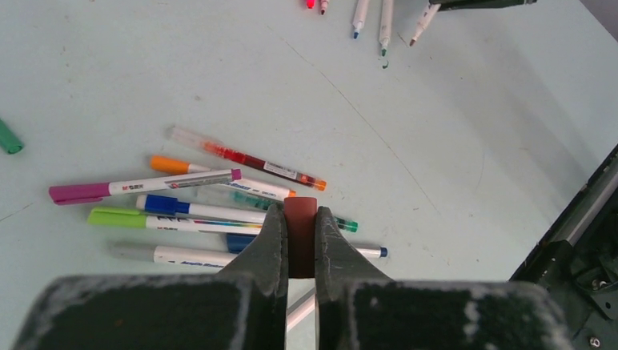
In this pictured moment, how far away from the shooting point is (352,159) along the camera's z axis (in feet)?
1.100

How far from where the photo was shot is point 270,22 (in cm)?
35.6

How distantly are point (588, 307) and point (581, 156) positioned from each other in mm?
179

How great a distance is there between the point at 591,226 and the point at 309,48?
14.56 inches

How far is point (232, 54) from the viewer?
335 mm

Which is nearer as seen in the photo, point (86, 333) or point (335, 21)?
point (86, 333)

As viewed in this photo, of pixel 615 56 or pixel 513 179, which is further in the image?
pixel 615 56

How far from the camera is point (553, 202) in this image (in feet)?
1.265

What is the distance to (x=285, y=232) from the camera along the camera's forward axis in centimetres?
11.7

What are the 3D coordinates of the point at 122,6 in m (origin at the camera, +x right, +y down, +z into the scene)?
(-0.175, -0.159, 0.320)

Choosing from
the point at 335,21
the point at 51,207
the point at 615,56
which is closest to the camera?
the point at 51,207

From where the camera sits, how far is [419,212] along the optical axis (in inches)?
13.30

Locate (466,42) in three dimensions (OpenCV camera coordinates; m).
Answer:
(0.194, -0.163, 0.421)

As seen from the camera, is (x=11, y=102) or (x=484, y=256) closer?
(x=11, y=102)

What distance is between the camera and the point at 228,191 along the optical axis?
29.0cm

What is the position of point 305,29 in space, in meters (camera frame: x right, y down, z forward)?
(-0.004, -0.155, 0.365)

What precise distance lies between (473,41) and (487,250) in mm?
256

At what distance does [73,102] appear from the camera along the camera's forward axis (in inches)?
11.18

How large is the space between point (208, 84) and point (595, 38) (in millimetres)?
545

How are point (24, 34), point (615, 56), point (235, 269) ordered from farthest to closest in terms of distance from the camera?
point (615, 56) > point (24, 34) > point (235, 269)

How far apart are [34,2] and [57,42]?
0.044 meters

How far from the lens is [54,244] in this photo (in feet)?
0.830

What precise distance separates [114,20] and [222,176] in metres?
0.185
